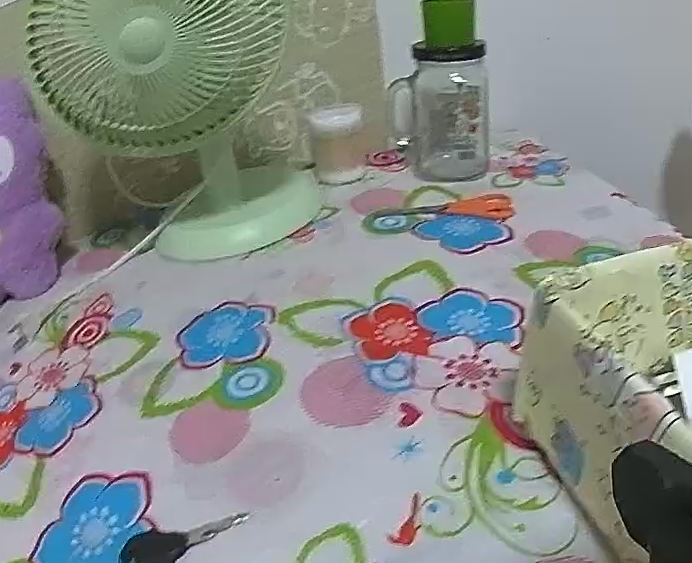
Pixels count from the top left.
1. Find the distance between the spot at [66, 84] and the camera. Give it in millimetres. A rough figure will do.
430 millimeters
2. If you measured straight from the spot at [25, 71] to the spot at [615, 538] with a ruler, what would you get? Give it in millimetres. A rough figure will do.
520 millimeters
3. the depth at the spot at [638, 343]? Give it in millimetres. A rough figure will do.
290 millimeters
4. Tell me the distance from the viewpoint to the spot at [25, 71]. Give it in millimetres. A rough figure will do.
434 millimeters
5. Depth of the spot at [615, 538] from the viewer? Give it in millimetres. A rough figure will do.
228 millimeters
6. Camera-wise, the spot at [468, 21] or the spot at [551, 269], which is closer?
the spot at [551, 269]
